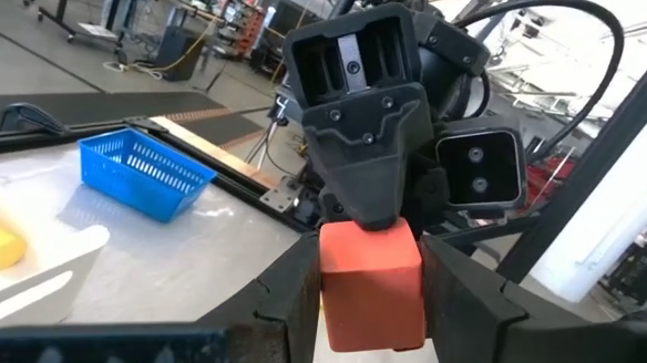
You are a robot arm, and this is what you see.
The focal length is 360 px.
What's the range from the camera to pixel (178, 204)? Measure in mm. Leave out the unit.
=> 490
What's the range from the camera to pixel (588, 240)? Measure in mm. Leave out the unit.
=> 3669
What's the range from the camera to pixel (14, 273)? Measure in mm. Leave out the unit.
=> 321
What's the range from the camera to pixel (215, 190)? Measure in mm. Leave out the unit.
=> 660
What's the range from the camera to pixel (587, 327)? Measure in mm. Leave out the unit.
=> 41
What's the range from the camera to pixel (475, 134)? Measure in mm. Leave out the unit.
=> 198
